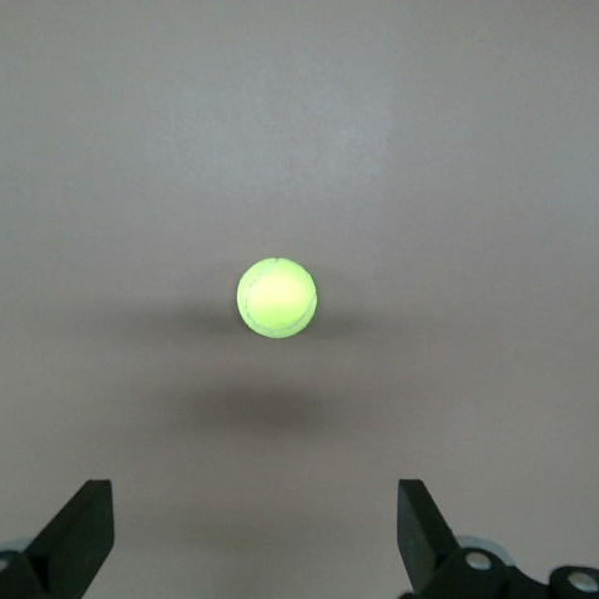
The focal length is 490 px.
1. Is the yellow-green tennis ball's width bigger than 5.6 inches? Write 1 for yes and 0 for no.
0
